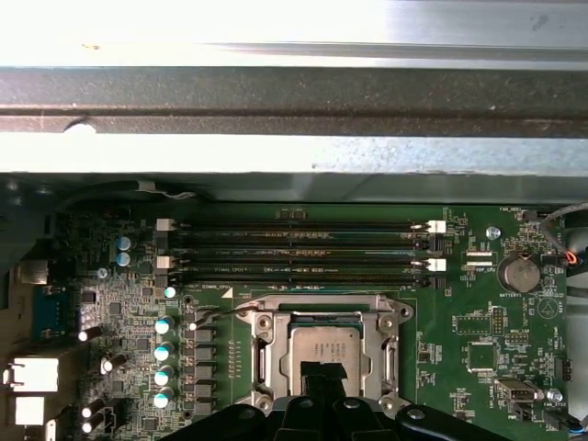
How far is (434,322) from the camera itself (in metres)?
0.211

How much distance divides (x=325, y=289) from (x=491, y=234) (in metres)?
0.102

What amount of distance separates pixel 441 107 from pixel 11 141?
7.6 centimetres

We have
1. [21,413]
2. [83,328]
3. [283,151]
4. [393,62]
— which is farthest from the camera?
[393,62]

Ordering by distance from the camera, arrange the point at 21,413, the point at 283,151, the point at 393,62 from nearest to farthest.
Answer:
the point at 283,151
the point at 21,413
the point at 393,62

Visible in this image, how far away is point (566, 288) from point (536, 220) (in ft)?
0.170

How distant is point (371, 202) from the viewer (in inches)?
8.32

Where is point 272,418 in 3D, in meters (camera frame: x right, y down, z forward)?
(-0.006, 0.056, 0.105)

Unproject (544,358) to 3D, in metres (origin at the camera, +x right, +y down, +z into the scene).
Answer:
(0.147, 0.078, 0.211)

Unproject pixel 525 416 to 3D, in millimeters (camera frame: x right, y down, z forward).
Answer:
(131, 108, 203)

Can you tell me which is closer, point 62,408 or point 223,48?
point 62,408

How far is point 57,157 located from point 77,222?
0.171 meters

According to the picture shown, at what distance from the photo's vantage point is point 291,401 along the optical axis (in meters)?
0.108

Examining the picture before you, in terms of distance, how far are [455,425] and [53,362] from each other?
185 mm

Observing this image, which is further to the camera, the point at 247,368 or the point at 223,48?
the point at 223,48

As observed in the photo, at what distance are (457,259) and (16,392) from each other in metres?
0.246

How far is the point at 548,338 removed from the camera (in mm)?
211

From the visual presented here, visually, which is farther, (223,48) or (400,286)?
(223,48)

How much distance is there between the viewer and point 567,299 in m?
0.224

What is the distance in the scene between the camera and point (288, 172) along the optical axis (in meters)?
0.064

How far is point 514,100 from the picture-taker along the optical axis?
63 millimetres

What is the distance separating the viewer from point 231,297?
0.692ft

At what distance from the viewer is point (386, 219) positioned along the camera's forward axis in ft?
0.693
